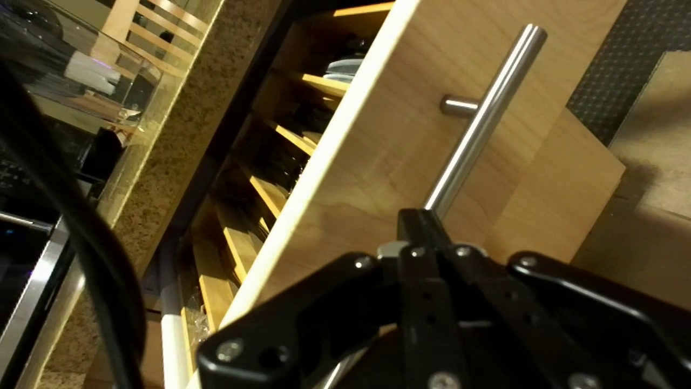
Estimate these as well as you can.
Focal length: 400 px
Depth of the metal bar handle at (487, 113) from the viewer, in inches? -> 7.0
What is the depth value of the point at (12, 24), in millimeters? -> 584
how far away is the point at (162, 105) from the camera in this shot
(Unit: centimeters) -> 43.8
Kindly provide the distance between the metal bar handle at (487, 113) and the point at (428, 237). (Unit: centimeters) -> 7.1
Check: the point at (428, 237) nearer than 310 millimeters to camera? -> Yes
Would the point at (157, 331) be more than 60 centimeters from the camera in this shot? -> No
